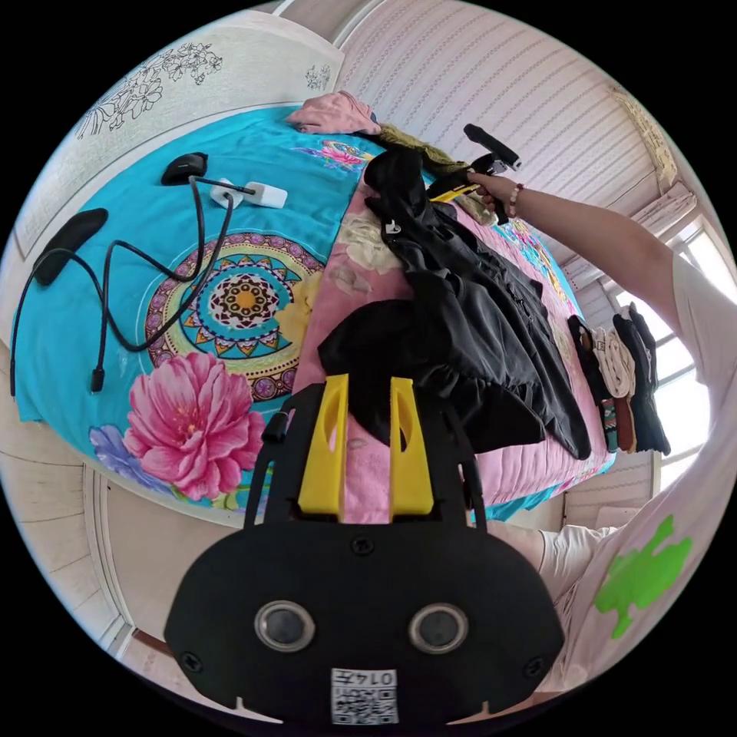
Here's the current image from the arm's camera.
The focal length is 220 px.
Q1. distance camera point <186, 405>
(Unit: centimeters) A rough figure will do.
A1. 12 cm

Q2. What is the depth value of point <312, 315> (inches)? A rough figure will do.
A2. 7 in

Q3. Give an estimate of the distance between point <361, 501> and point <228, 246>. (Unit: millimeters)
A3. 258 mm

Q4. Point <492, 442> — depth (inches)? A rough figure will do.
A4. 7 in

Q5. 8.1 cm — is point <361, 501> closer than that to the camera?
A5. Nope

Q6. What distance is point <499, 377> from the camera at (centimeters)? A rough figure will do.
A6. 19 cm

